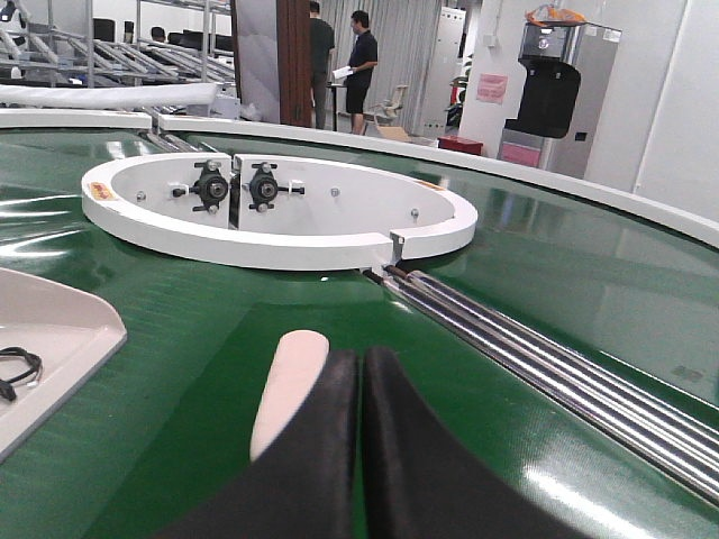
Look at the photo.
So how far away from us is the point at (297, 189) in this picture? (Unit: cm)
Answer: About 120.7 cm
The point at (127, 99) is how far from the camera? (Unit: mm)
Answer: About 1918 mm
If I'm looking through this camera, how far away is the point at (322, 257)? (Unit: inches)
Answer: About 26.8 in
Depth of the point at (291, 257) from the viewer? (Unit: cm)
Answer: About 66.8 cm
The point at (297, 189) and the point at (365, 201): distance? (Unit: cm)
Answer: About 15.1 cm
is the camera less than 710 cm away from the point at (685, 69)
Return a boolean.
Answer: True
